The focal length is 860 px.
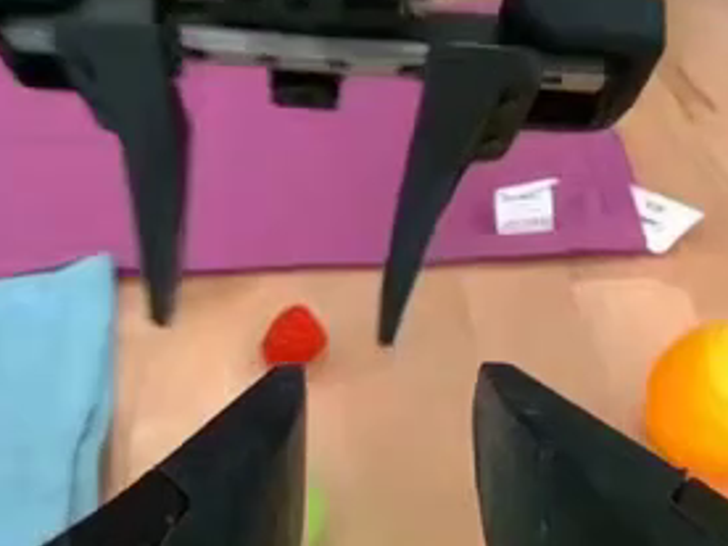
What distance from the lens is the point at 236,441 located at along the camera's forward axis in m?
0.080

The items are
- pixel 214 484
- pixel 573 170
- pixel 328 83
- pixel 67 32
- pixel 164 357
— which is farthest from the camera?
pixel 573 170

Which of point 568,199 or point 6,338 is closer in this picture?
point 6,338

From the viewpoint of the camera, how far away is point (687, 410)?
0.962 ft

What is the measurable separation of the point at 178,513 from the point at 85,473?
26.9 centimetres

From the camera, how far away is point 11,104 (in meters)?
0.504

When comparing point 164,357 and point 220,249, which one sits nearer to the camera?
point 164,357

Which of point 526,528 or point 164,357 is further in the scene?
point 164,357

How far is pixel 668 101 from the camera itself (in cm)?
48.6

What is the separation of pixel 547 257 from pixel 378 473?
13.8 centimetres

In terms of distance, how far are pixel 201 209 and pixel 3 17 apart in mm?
201

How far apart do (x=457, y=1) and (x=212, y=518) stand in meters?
0.553

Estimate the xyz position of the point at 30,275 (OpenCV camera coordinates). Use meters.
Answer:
(-0.157, 0.001, 0.391)

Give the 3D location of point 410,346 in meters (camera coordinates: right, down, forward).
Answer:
(0.019, 0.031, 0.361)

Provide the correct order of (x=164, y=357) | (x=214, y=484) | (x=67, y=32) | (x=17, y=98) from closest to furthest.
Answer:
(x=214, y=484)
(x=67, y=32)
(x=164, y=357)
(x=17, y=98)

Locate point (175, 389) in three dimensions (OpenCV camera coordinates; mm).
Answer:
(-78, 48, 348)

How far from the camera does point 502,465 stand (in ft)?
0.304

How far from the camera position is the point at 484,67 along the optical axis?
8.68 inches

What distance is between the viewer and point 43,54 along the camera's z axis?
0.246 m

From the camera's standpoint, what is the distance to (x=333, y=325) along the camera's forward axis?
371 mm

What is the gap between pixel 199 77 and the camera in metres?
0.516

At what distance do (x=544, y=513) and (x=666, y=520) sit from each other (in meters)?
0.016

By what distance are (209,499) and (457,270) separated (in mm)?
330
